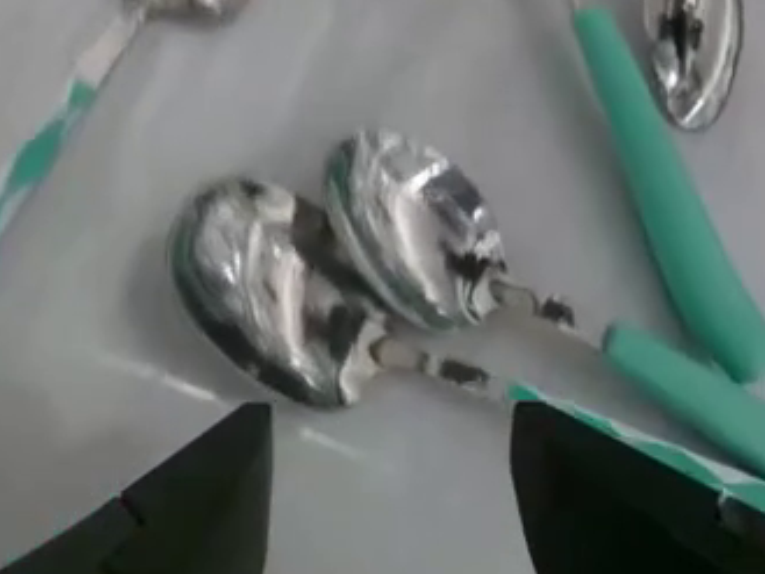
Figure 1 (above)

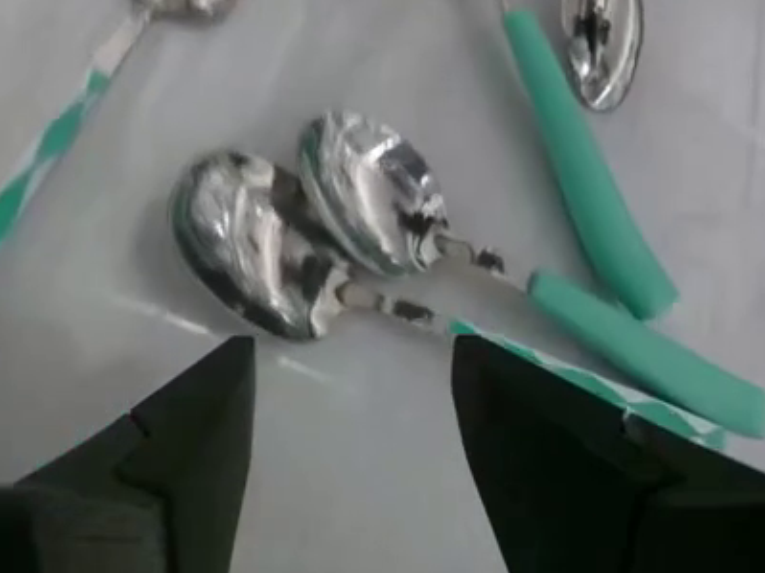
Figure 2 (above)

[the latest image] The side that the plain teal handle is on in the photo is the right.
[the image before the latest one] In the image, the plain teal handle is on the right.
